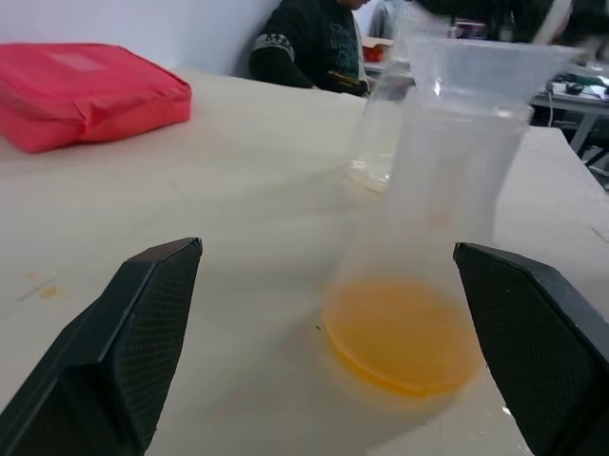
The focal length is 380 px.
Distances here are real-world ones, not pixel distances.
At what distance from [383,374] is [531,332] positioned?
132 mm

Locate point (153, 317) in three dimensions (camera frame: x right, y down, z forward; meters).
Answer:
(-0.027, 0.017, 0.069)

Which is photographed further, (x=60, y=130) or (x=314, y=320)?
(x=60, y=130)

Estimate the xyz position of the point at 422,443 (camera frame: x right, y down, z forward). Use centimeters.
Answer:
(5.3, 9.6, 16.5)

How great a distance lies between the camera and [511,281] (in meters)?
0.077

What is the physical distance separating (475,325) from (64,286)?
24.8 cm

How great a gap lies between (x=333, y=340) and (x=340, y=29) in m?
1.090

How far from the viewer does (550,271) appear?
0.073 meters

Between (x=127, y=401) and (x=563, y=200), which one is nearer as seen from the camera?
(x=127, y=401)

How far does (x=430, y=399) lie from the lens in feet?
0.596

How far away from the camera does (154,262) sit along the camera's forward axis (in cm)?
7.3

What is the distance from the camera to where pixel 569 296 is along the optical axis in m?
0.066

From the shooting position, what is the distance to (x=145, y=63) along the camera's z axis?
582 millimetres

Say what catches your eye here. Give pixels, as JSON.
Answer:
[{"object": "clear funnel", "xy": [480, 68]}, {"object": "orange liquid", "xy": [402, 333]}]

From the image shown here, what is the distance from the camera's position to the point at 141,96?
482 millimetres

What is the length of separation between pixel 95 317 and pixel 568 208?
50.3 centimetres

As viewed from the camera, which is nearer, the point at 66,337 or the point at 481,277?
the point at 66,337

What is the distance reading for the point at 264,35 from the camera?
3.363 feet
